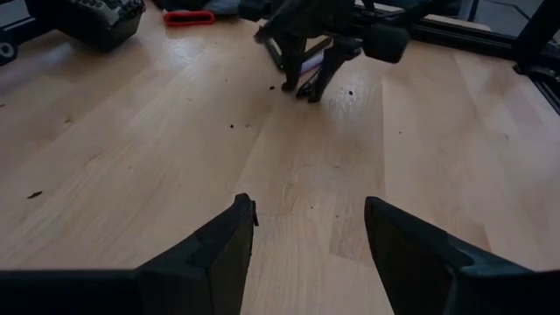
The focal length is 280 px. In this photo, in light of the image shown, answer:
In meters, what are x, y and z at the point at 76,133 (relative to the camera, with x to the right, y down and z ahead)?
(-0.193, -0.025, 0.264)

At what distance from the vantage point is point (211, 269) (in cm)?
6.1

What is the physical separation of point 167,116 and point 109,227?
131 millimetres

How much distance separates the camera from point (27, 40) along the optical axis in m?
0.370

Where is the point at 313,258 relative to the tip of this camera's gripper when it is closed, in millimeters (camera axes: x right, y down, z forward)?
(13, 52, 94)

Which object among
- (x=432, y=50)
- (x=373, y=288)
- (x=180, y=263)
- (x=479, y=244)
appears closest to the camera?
(x=180, y=263)

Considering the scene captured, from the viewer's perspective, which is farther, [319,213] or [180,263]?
[319,213]

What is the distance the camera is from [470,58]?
1.608 ft

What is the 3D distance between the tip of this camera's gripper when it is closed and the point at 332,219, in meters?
0.127

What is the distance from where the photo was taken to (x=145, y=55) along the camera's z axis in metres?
0.377

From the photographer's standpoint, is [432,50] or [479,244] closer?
[479,244]

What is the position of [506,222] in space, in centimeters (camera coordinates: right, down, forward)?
(19.7, 5.5, 24.6)

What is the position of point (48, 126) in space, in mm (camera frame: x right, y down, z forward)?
(-222, -32, 266)

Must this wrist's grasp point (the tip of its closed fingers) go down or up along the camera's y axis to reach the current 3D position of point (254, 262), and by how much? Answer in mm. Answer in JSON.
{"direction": "down", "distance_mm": 52}

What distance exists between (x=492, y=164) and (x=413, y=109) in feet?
0.349

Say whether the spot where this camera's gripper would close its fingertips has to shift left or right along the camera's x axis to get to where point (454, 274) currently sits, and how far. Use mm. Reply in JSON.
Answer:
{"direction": "right", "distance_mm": 26}

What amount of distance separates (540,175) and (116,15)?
0.512 meters

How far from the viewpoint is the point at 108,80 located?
0.329 m

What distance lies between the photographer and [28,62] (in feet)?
1.100

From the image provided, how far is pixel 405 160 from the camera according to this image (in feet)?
0.944

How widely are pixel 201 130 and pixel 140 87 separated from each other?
10.6cm

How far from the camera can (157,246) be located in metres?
0.197

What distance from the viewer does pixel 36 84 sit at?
1.014ft

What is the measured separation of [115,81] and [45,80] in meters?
0.073

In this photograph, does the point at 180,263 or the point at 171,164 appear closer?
the point at 180,263

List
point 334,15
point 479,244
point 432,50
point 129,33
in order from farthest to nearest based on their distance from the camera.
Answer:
point 432,50 → point 129,33 → point 334,15 → point 479,244

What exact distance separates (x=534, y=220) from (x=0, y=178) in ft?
1.479
